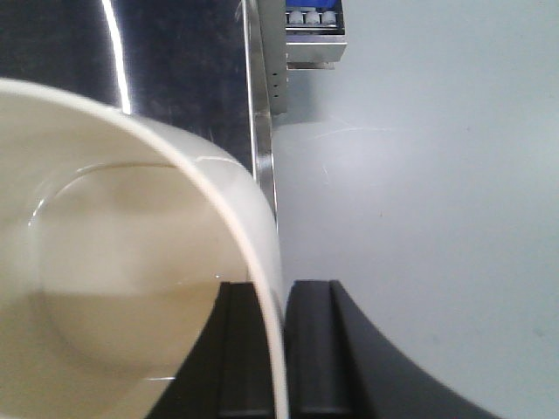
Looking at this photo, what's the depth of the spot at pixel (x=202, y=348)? Approximately 8.7cm.
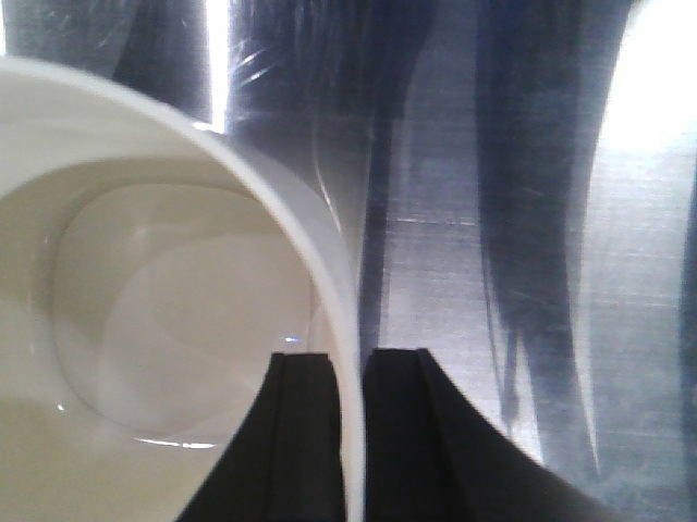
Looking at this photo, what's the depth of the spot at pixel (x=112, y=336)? Approximately 19.3cm.
